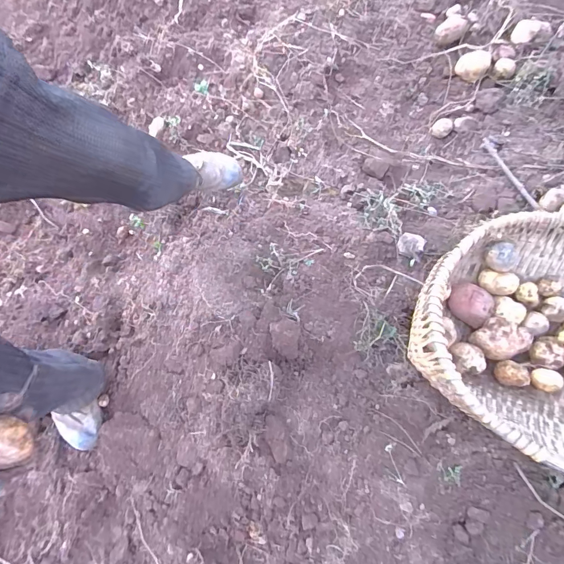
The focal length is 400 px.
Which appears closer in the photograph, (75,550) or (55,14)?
(75,550)

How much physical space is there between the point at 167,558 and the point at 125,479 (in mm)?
186

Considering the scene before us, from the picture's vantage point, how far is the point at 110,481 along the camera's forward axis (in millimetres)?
842

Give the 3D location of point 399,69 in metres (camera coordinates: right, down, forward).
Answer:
(0.359, -0.649, 1.206)

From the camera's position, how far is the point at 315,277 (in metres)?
0.97

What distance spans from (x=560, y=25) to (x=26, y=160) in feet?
4.57

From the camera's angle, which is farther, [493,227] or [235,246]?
[235,246]

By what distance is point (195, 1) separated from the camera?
1.72 m

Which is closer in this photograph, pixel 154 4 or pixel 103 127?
pixel 103 127

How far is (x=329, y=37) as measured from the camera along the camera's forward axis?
4.177ft

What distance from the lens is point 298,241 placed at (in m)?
1.02

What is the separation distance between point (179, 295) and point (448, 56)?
1.03 metres

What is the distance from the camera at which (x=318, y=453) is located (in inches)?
30.17

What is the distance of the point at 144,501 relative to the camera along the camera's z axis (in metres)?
0.81

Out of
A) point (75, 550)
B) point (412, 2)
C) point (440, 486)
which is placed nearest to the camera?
point (440, 486)

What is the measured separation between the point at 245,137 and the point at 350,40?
47.5cm

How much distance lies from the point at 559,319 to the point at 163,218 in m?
0.99

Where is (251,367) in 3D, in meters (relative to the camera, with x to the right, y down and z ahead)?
(-0.063, 0.177, 0.815)

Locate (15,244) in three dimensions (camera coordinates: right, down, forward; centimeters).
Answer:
(-82.9, -11.8, 123.1)

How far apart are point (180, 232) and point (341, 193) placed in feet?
1.52

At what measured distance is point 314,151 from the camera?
114.0cm

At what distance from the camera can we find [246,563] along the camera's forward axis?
2.377 ft

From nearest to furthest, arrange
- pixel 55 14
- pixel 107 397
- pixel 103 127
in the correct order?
pixel 103 127
pixel 107 397
pixel 55 14
